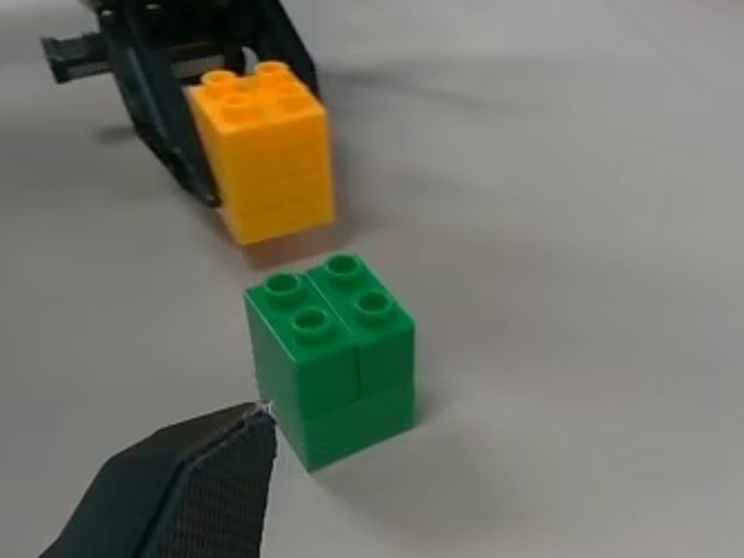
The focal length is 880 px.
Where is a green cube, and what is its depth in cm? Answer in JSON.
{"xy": [385, 330], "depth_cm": 20.5}
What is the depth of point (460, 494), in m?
0.215
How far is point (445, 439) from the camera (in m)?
0.227
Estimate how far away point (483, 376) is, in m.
0.244
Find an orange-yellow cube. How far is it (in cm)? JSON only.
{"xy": [260, 123], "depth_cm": 24.4}
